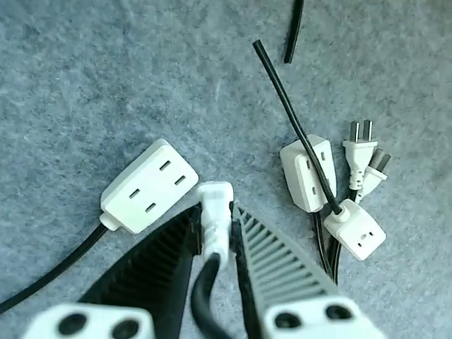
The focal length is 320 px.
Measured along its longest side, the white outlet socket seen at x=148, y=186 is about 0.059 m.
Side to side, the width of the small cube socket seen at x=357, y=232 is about 0.030 m.
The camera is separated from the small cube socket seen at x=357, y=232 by 0.242 m.
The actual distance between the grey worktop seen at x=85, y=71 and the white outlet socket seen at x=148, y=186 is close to 0.067 m.
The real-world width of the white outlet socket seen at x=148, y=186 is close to 0.034 m.
